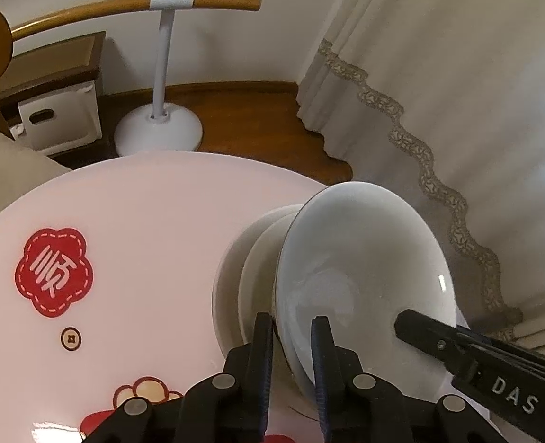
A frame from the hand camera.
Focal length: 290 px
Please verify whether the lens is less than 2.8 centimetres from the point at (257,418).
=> no
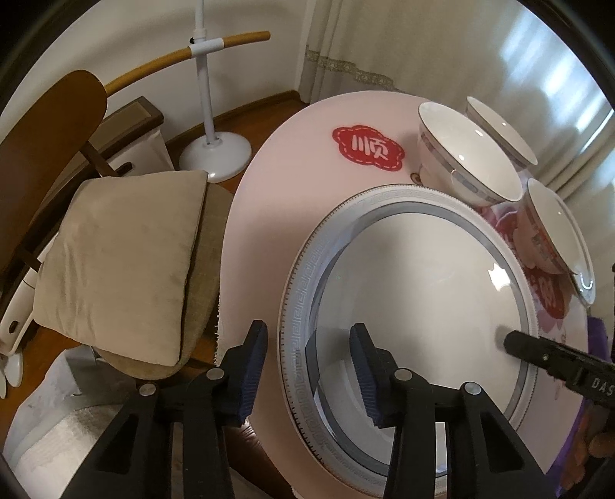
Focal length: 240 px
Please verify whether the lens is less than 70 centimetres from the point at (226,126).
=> no
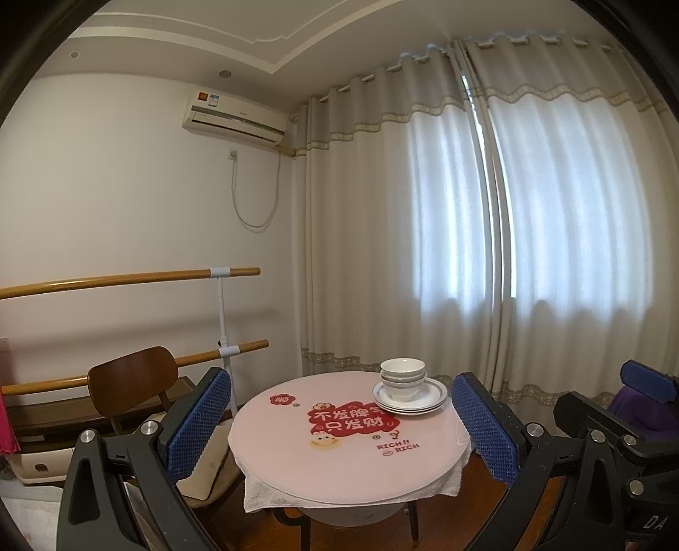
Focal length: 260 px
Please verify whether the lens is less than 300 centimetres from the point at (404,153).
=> yes
